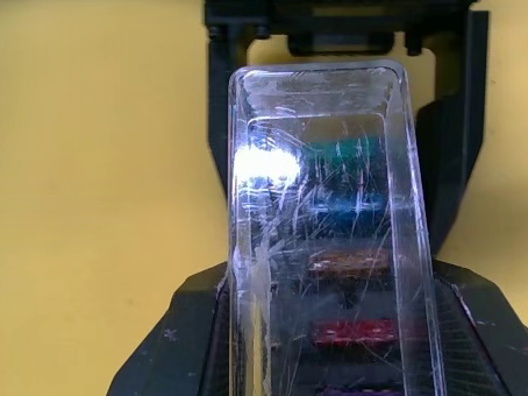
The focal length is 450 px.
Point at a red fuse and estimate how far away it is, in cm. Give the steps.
Location: (332, 333)
Opposite edges: (313, 334), (395, 331)
Span in the image = sqrt((395 - 313)^2 + (334 - 331)^2) = 82 px
Actual span: about 1.6 cm
Depth = focal length * actual span / span in the image = 450 * 1.6 / 82 = 8.8 cm
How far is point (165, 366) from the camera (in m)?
0.06
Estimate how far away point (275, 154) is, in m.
0.10
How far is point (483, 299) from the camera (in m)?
0.07
